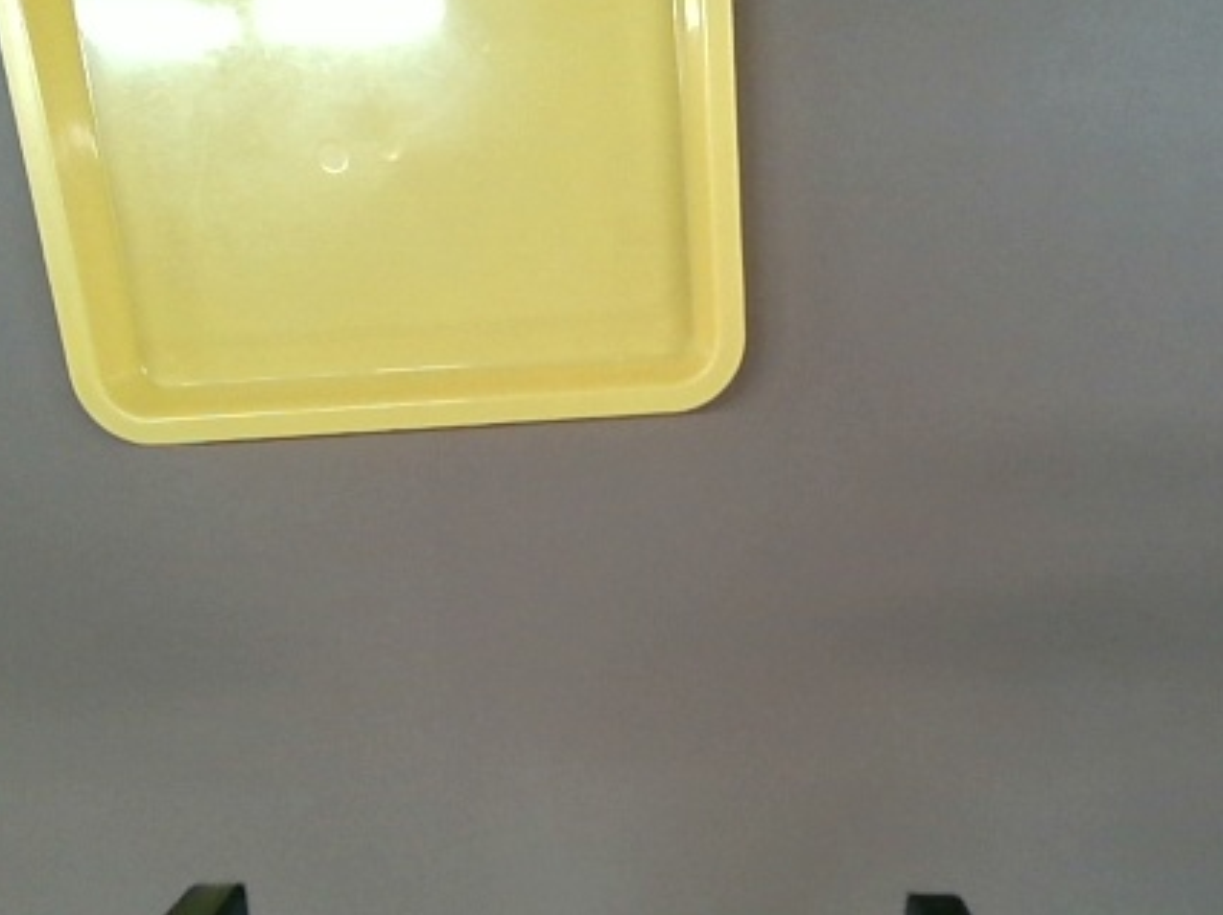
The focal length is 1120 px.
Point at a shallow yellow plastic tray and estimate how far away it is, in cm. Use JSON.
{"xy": [375, 102], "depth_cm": 53.8}
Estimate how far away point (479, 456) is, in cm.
58.8
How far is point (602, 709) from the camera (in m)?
0.629
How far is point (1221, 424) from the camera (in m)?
0.582
